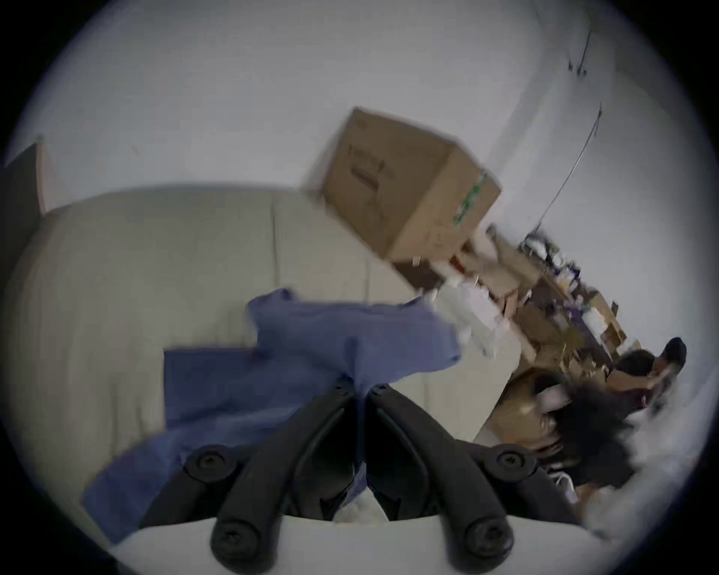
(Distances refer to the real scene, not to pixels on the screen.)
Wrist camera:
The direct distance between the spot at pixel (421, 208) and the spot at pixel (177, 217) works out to 765mm.
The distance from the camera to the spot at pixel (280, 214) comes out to 701mm.
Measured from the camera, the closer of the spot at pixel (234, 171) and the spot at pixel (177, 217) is the spot at pixel (177, 217).
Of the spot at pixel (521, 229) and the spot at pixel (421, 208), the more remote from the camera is the spot at pixel (521, 229).
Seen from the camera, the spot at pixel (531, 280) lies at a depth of 1201mm.
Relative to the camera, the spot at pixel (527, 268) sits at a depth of 1271mm.
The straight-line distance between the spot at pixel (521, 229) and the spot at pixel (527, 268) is 1167mm.
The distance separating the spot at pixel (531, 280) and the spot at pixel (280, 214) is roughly 1602mm.
